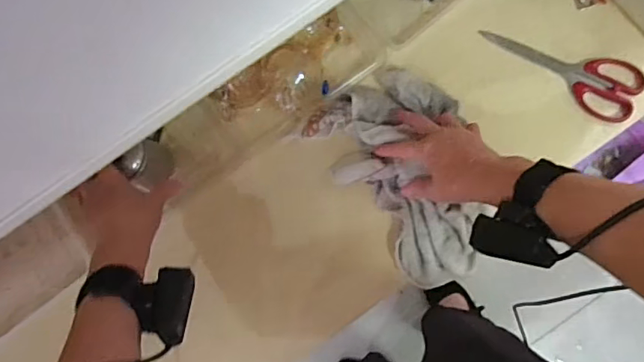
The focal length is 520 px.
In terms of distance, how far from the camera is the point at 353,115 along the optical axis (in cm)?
65.3

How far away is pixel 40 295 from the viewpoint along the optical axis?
71.1cm

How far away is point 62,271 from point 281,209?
32.1cm

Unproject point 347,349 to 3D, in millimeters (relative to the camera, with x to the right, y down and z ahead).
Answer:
(66, 431, 1332)

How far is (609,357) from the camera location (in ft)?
4.221

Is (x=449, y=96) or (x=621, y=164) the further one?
(x=621, y=164)

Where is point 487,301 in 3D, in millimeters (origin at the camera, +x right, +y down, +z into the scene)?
(419, 307, 1325)

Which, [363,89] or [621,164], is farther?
[621,164]

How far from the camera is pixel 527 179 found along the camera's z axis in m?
0.448

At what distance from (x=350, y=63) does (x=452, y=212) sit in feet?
0.786

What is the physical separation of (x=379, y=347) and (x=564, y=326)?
482 millimetres

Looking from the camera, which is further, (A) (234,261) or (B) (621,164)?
(B) (621,164)

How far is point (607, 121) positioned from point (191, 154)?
20.78 inches

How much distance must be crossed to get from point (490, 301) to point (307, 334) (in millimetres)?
819

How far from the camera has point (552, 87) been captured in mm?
655

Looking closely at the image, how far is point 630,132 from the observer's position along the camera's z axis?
4.402ft

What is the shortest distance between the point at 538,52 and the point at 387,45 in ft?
0.636

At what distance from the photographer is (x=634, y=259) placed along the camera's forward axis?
36.1 centimetres

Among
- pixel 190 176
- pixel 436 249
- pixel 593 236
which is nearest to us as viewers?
pixel 593 236

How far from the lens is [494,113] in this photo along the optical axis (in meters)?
0.666

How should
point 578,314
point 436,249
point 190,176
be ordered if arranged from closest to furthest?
point 436,249
point 190,176
point 578,314

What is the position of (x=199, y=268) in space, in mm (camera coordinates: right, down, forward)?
(-152, 108, 649)

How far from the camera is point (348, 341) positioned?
4.382ft
